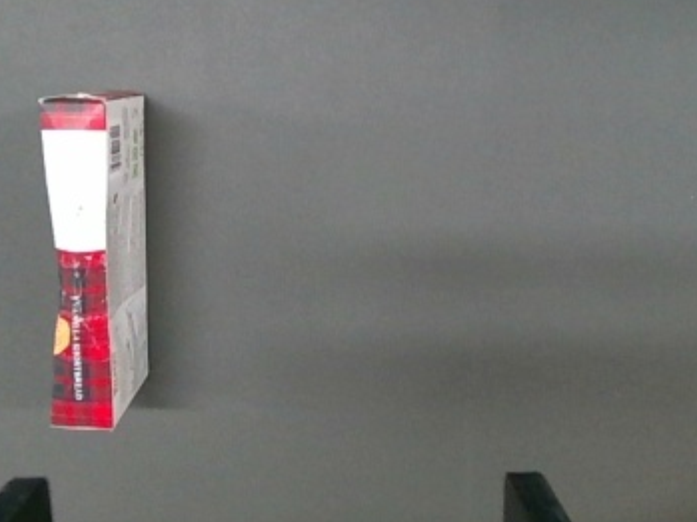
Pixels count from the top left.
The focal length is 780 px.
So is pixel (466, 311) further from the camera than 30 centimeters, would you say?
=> yes
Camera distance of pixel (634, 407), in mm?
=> approx. 585 millimeters
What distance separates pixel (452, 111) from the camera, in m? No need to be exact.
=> approx. 0.53 meters
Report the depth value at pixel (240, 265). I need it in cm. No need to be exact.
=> approx. 55 centimeters
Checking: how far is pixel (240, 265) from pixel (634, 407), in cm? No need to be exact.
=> approx. 31 centimeters
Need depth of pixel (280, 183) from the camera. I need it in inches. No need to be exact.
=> approx. 21 inches
